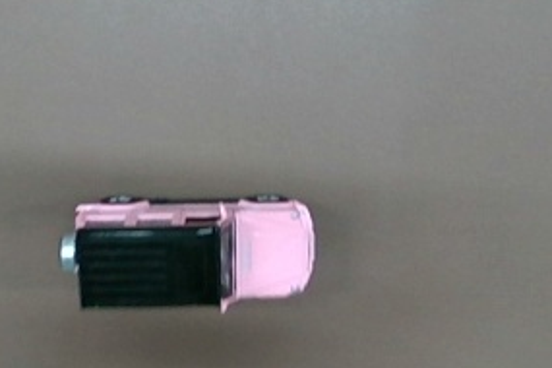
What width must the gripper clear to close on the pink jeep toy at column 134, row 252 in mm?
roughly 56 mm
From end to end, how long is the pink jeep toy at column 134, row 252 in mm?
About 130 mm.
